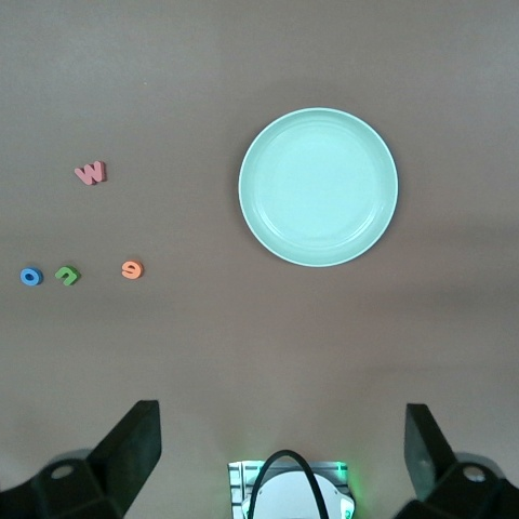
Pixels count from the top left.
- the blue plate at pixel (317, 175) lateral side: right
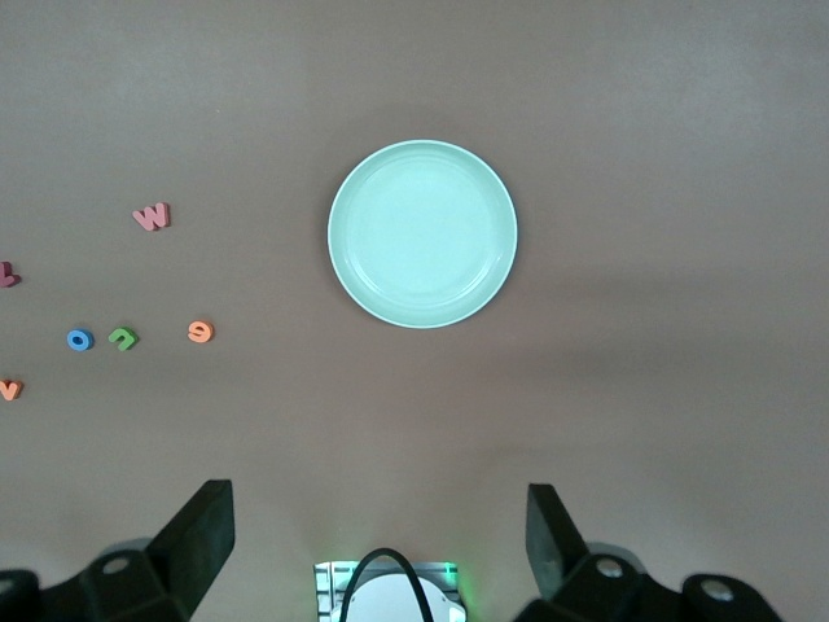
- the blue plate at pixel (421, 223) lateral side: right
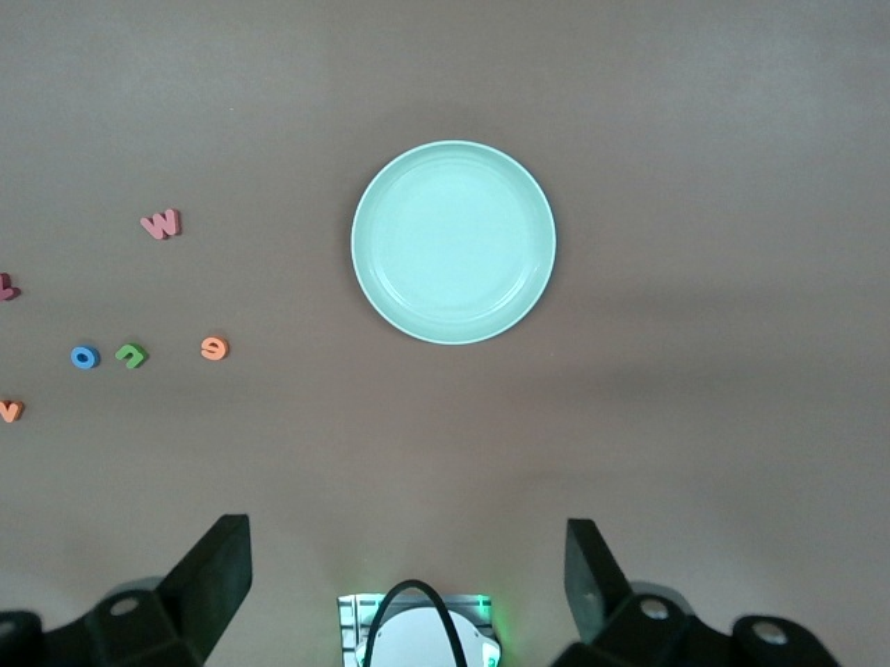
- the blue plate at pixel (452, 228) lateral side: right
